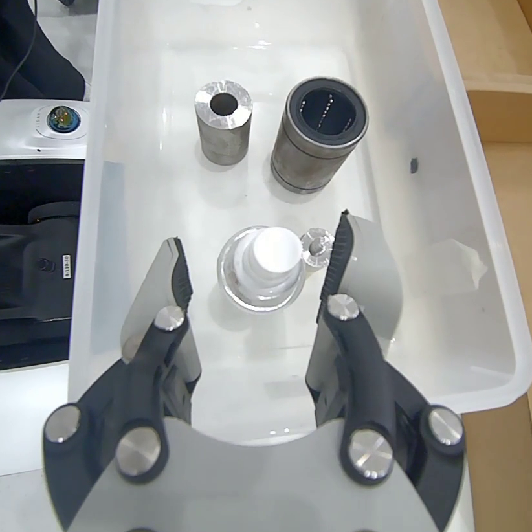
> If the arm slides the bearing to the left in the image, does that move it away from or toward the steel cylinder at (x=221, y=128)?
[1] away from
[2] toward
2
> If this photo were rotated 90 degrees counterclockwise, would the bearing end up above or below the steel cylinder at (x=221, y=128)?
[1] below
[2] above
2
